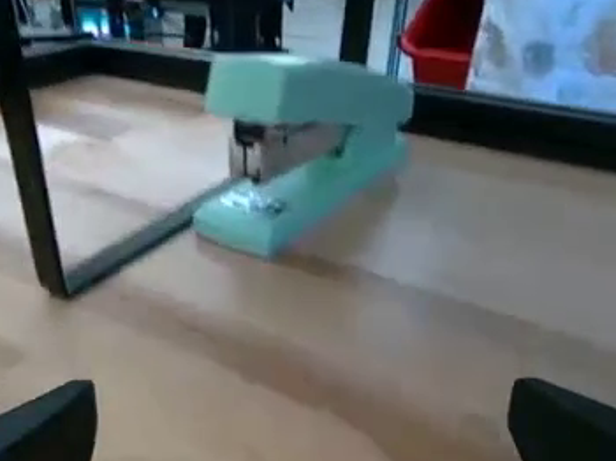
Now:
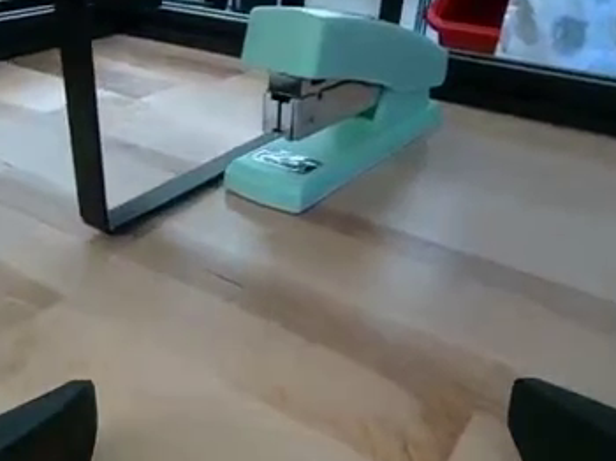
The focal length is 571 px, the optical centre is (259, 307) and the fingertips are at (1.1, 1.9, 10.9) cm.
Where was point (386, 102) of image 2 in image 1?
[353, 140]
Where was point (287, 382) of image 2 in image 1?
[259, 442]
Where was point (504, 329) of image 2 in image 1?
[476, 375]
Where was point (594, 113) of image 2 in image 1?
[561, 143]
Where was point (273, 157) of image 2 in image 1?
[242, 200]
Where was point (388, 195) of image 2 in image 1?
[359, 234]
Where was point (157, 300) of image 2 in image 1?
[124, 356]
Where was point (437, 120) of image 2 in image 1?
[406, 156]
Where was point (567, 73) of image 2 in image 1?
[533, 105]
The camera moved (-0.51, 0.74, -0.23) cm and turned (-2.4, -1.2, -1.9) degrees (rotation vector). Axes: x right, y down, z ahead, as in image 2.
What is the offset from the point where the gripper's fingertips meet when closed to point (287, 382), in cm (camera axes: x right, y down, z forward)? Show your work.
Same point in image 1: (259, 442)
Lens distortion: small
With the camera's turn undone = (259, 442) rotated by (2.4, 1.2, 1.9) degrees = (267, 417)
Disparity in y = 417 − 382 = 35 px
Pixels from centre = 417 − 307 = 110 px
Depth = (focal length × move down − pixels from centre × move ahead) ÷ disparity = (571 × 0.74 − 110 × (-0.23)) ÷ 35 = (422.54 − (-25.3)) ÷ 35 = 447.84 ÷ 35 = 12.8 cm
Right of the camera = (x − centre x) × depth ÷ focal length = (287 − 259) × 12.8 ÷ 571 = 0.6 cm
Down from the camera = (y − centre y) × depth ÷ focal length = (382 − 307) × 12.8 ÷ 571 = 1.7 cm
Offset = (right, down, depth) − fingertips = (0.6, 1.7, 12.8) − (1.1, 1.9, 10.9) = (-0.5, -0.2, 1.9) cm
Would closing now pinch that exact spot? no
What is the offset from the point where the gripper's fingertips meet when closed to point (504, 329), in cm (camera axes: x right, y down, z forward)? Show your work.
Same point in image 1: (476, 375)
Lens distortion: small
With the camera's turn undone = (476, 375) rotated by (2.4, 1.2, 1.9) degrees = (487, 359)
Disparity in y = 359 − 329 = 30 px
Pixels from centre = 359 − 307 = 52 px
Depth = (focal length × move down − pixels from centre × move ahead) ÷ disparity = (571 × 0.74 − 52 × (-0.23)) ÷ 30 = (422.54 − (-11.96)) ÷ 30 = 434.5 ÷ 30 = 14.5 cm
Right of the camera = (x − centre x) × depth ÷ focal length = (504 − 259) × 14.5 ÷ 571 = 6.2 cm
Down from the camera = (y − centre y) × depth ÷ focal length = (329 − 307) × 14.5 ÷ 571 = 0.6 cm
Offset = (right, down, depth) − fingertips = (6.2, 0.6, 14.5) − (1.1, 1.9, 10.9) = (5.1, -1.3, 3.6) cm
Would closing now pinch that exact spot? no
